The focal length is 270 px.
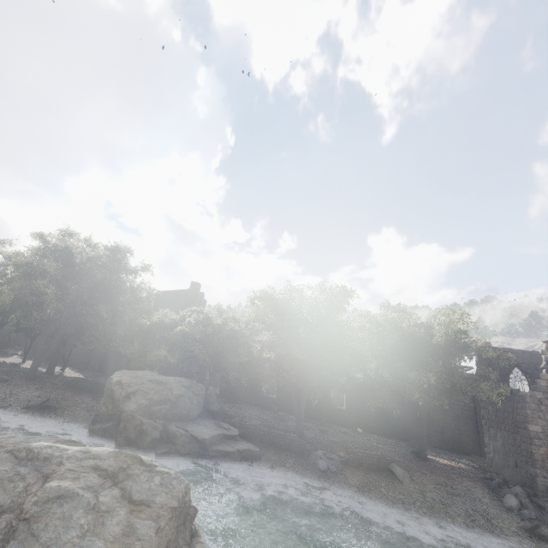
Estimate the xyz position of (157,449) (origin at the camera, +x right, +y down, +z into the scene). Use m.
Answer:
(-5.96, 9.05, 14.09)

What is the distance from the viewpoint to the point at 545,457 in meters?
17.2

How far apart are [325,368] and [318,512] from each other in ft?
26.8

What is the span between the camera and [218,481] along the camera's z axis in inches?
543

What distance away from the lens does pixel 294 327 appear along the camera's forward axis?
65.9 feet

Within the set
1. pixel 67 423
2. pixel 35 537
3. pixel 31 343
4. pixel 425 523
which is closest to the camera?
pixel 35 537

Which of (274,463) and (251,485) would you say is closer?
(251,485)

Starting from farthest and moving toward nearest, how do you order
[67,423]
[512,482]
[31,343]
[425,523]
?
1. [31,343]
2. [512,482]
3. [67,423]
4. [425,523]

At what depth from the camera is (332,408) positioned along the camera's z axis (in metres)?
32.2

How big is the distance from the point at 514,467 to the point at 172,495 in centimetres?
2374

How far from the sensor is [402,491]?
15.7m

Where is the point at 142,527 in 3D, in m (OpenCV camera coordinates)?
(-3.25, 6.25, 6.77)

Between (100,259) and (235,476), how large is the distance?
21631 millimetres

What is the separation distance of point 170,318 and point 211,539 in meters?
15.8

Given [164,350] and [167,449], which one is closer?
[167,449]

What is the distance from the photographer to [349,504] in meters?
13.9

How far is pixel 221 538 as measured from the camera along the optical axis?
10523mm

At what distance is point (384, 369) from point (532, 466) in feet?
34.7

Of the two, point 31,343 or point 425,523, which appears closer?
point 425,523

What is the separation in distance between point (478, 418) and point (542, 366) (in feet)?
48.0

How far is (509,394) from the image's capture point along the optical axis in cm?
1998

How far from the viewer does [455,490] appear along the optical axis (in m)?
16.8

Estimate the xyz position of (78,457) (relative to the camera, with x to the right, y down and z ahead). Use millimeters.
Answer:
(-5587, 5245, 7824)
